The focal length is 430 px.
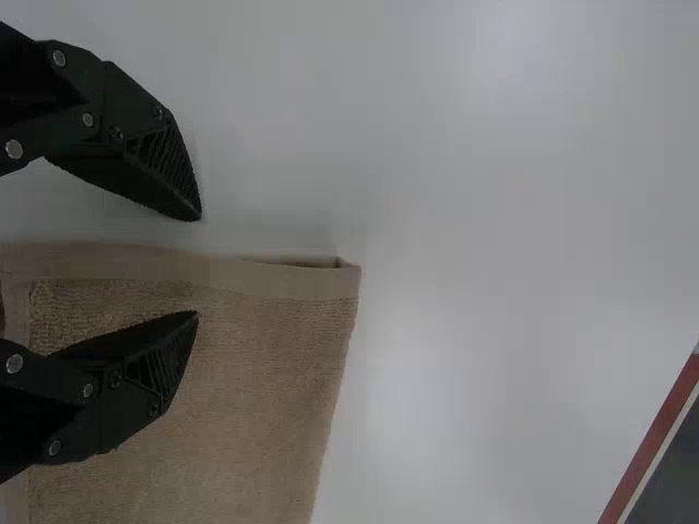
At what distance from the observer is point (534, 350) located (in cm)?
34.6

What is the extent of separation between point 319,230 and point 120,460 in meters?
0.164

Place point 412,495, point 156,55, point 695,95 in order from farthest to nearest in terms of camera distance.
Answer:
point 412,495, point 695,95, point 156,55

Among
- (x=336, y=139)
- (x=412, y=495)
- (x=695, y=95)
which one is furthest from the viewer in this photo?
(x=412, y=495)

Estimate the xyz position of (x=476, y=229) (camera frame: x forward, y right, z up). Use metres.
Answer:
(0.275, 0.082, 0.018)

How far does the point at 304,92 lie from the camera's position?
20.2 centimetres

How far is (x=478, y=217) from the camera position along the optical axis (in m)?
0.272

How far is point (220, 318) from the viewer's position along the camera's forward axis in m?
0.225

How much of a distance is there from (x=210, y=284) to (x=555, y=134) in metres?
0.227

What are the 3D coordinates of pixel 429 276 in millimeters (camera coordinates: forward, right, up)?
(275, 52, -12)

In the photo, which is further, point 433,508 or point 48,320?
point 433,508

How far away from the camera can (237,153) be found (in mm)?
203

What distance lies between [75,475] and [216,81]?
0.707 ft

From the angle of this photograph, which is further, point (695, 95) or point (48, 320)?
point (695, 95)

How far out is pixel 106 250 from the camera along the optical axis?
20.5cm

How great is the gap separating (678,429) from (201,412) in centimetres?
334.6

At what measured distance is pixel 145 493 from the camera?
24.1cm

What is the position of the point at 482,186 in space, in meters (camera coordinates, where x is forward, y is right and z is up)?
(0.263, 0.082, 0.044)

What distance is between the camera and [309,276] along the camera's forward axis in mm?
231

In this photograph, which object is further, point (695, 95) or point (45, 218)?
point (695, 95)

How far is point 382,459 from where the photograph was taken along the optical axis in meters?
0.327

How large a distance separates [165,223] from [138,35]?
83 millimetres

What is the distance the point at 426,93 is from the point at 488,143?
53 millimetres
